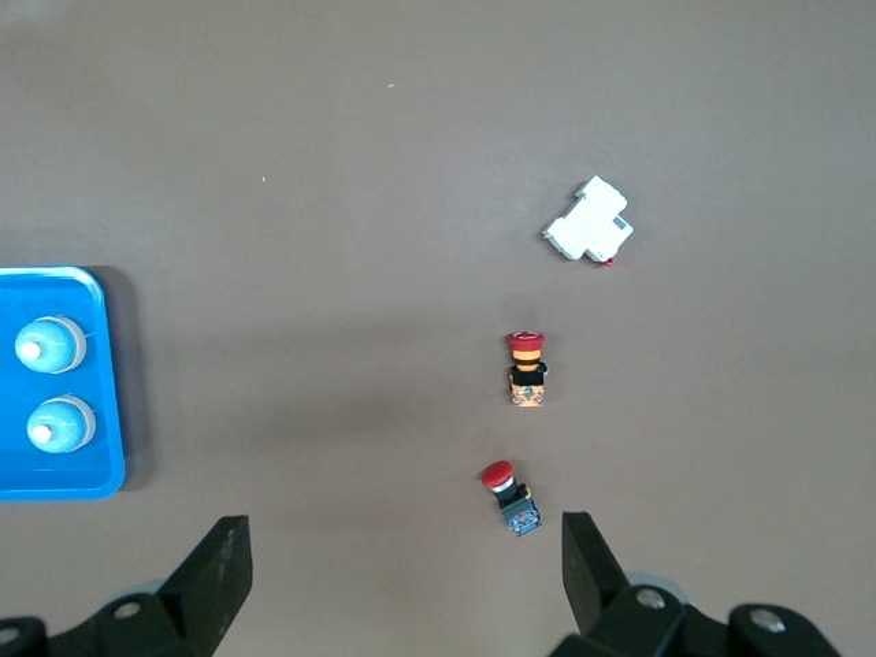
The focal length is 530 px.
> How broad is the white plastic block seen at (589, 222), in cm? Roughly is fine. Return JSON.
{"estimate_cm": 8}
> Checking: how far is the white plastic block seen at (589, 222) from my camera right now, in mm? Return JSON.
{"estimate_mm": 534}
